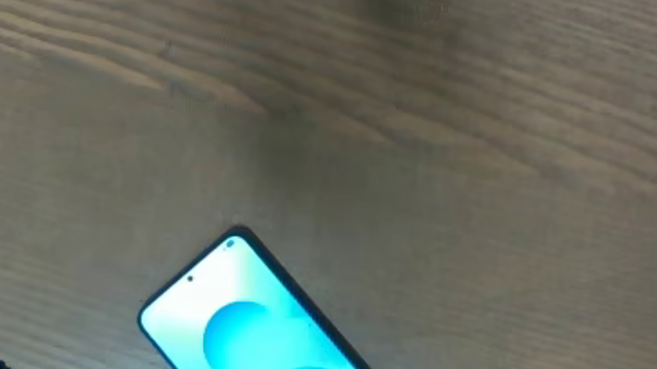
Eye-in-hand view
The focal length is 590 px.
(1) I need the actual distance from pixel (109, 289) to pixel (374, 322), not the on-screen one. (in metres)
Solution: 0.147
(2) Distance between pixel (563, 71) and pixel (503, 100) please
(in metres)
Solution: 0.041
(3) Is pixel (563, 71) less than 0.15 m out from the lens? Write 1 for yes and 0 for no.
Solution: 0
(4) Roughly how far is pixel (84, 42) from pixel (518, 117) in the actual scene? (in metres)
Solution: 0.257
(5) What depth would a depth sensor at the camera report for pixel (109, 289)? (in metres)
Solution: 0.314
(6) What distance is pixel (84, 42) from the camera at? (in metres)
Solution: 0.338
